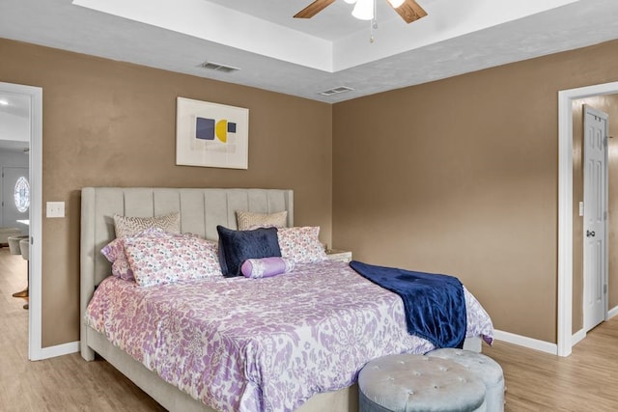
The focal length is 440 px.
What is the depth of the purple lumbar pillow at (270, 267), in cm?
332.4
